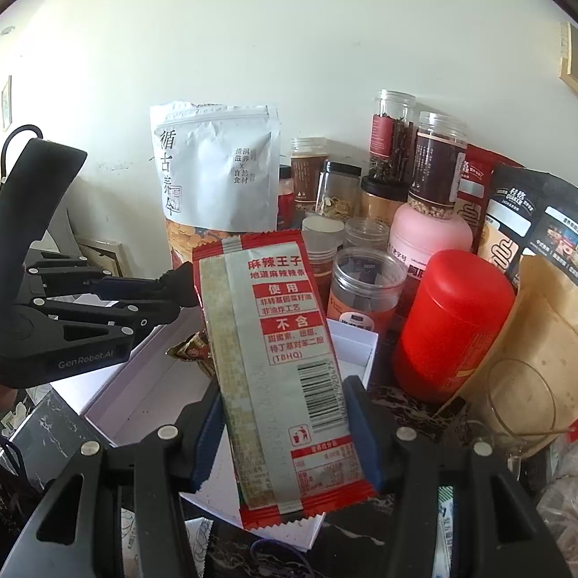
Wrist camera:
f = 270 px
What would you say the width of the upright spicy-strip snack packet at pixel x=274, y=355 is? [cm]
5.0 cm
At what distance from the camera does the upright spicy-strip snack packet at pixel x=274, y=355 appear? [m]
0.111 m
